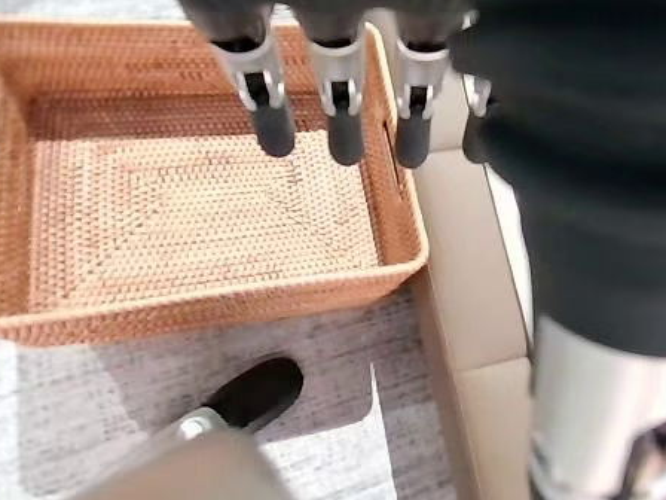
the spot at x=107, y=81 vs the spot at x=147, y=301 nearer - the spot at x=147, y=301
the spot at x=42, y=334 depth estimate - 47.8 cm
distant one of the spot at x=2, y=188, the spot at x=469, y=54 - the spot at x=2, y=188
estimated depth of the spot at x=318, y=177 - 64.0 cm
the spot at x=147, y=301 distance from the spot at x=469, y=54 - 41.1 cm
